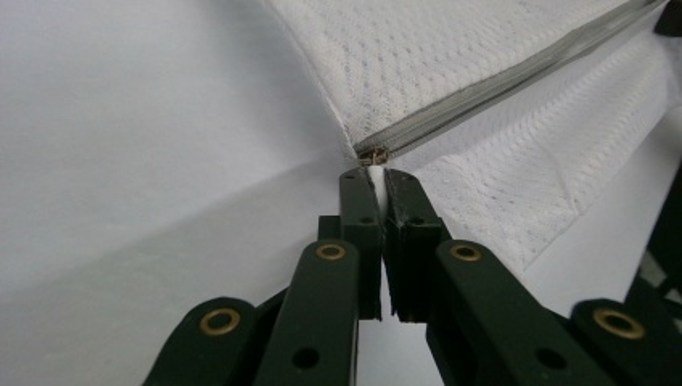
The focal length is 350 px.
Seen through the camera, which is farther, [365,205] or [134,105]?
[134,105]

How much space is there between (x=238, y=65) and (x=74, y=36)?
0.189 feet

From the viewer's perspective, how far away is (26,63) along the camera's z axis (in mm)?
114

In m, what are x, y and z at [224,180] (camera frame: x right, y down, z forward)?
(-0.043, -0.005, 0.128)

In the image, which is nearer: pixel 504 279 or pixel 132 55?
pixel 504 279

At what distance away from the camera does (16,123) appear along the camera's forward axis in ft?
0.35

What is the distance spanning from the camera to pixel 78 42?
0.12m

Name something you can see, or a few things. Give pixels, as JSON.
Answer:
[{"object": "zip", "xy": [499, 84]}]

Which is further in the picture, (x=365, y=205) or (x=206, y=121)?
(x=206, y=121)

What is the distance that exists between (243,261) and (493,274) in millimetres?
83

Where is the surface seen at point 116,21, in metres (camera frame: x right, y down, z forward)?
(-0.087, -0.066, 0.134)

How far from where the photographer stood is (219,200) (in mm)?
124

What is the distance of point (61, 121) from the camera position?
4.41 inches

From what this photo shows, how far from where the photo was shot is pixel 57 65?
0.12 m

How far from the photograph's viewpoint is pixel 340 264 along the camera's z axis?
69mm

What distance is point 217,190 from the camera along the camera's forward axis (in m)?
0.13

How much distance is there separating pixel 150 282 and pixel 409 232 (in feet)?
0.27

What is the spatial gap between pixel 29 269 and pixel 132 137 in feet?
0.16
